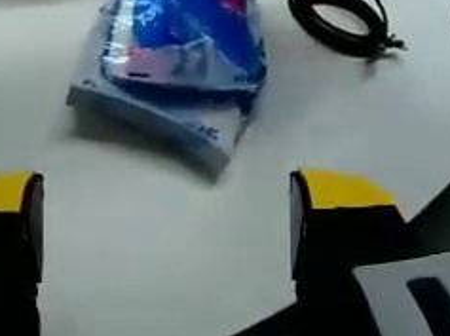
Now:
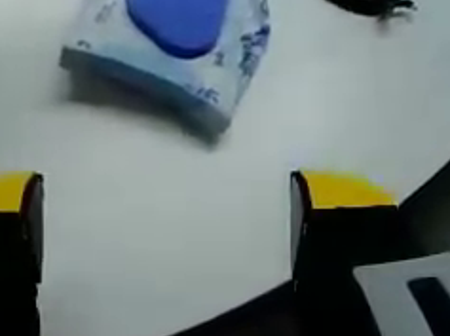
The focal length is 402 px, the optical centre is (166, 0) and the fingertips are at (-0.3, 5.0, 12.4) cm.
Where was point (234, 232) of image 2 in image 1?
[233, 265]
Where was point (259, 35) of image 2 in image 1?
[256, 75]
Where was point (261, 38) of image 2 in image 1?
[258, 79]
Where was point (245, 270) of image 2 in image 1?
[245, 298]
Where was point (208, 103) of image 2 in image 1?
[208, 141]
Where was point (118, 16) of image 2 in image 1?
[121, 55]
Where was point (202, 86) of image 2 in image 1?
[202, 124]
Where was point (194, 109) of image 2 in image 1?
[195, 146]
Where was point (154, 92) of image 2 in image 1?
[156, 129]
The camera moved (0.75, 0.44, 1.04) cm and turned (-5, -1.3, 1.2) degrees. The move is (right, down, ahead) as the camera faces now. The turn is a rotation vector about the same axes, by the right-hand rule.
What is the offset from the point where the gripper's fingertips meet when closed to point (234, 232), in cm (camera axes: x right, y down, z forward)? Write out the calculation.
In image 1: (233, 265)
Lens distortion: too large to triangulate
Depth by eye ≈ 17.5 cm
Right of the camera ≈ 3.4 cm
Down from the camera ≈ 11.6 cm
From the fingertips = (right, down, depth) − fingertips = (3.4, 11.6, 17.5) − (-0.3, 5.0, 12.4) = (3.7, 6.6, 5.1) cm
Would the fingertips close on that exact spot? no
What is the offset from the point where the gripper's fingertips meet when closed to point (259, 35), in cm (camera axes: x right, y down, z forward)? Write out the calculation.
In image 1: (256, 75)
Lens distortion: small
Without the rotation = (256, 75) rotated by (5, 1.3, -1.2) degrees = (266, 38)
Shift in x = 266 − 259 = 7 px, too small to triangulate
Depth by eye ≈ 27.7 cm
Right of the camera = (x − centre x) × depth ÷ focal length = (259 − 166) × 27.7 ÷ 402 = 6.4 cm
Down from the camera = (y − centre y) × depth ÷ focal length = (35 − 0) × 27.7 ÷ 402 = 2.4 cm
From the fingertips = (right, down, depth) − fingertips = (6.4, 2.4, 27.7) − (-0.3, 5.0, 12.4) = (6.7, -2.6, 15.3) cm
Would the fingertips close on that exact spot? no
